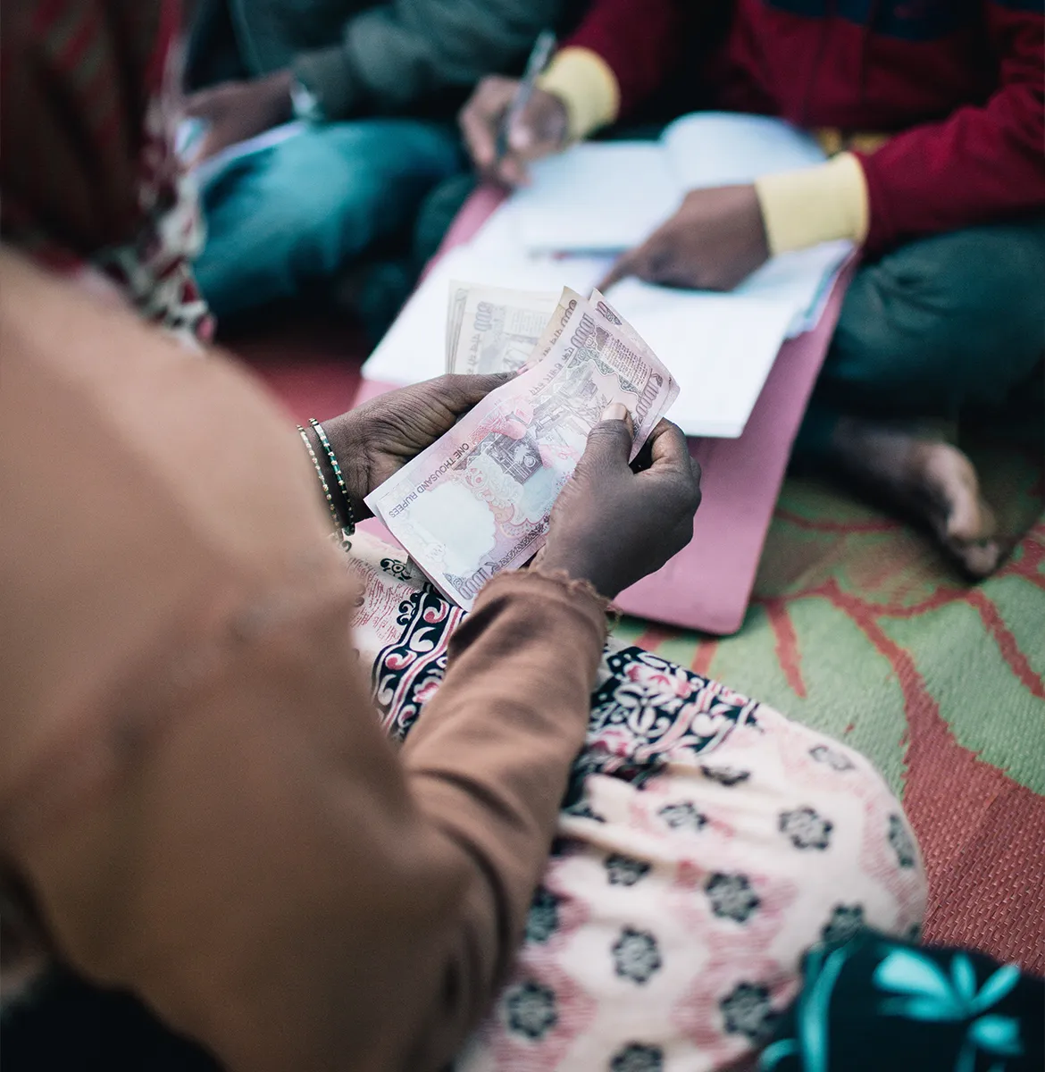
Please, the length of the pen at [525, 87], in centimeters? 13.3 centimeters
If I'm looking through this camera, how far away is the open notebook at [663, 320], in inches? 50.7 inches
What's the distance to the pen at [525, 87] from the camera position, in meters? 1.441 meters
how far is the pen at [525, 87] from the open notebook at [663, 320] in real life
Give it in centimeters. 30.9 centimeters
